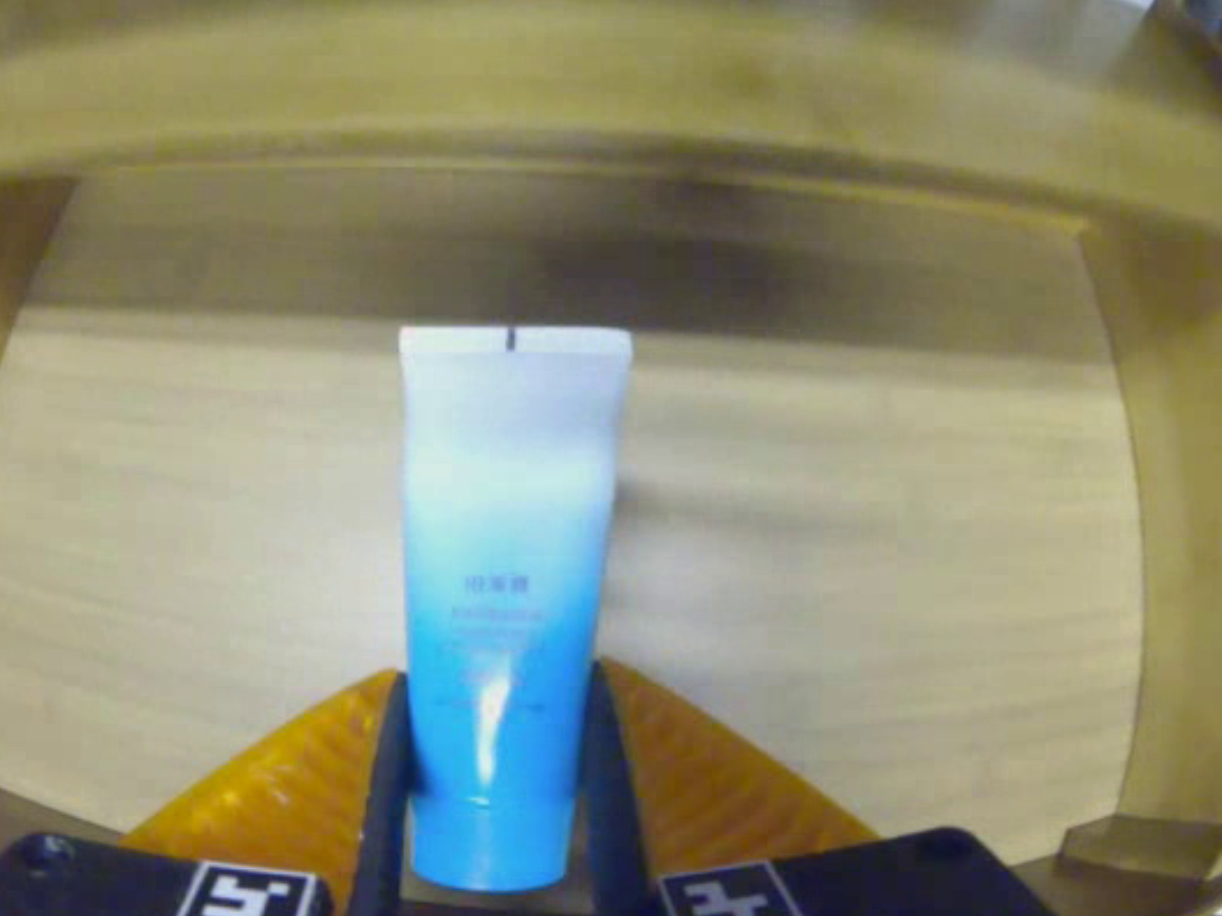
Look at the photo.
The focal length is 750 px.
To pick up the tube at x=508, y=580, how wide is it across in m?
About 0.032 m.
Identify whichever of the countertop at x=539, y=10 and the tube at x=508, y=580 lies farther from the camera.
That's the countertop.
How far is the open drawer at x=168, y=536 from me, looking through this camera in m?
The depth is 0.235 m.
